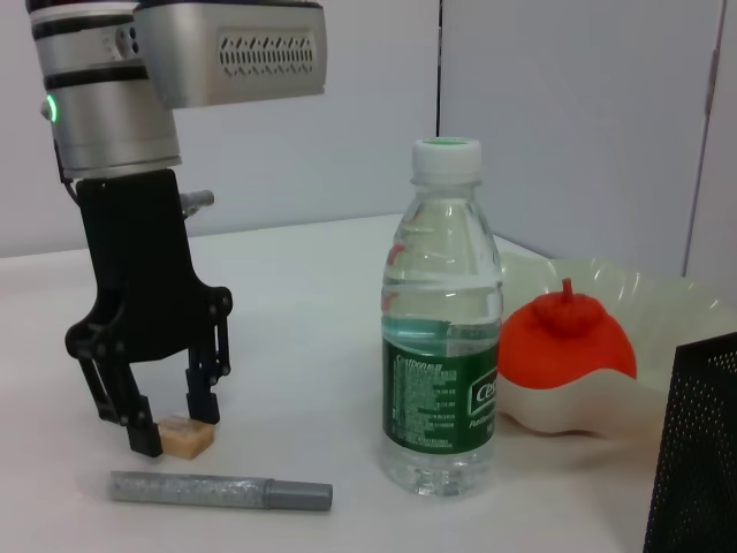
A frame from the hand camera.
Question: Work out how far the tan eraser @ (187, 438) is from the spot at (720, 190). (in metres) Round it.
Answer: about 0.43 metres

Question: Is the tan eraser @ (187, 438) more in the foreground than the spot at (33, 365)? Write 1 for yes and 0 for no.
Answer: 1

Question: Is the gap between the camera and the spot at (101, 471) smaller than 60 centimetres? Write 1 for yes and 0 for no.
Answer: 1

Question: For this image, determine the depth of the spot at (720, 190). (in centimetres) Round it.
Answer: about 54 centimetres

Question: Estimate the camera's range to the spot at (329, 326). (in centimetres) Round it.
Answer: about 57 centimetres

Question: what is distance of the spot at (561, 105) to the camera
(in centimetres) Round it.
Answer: about 69 centimetres

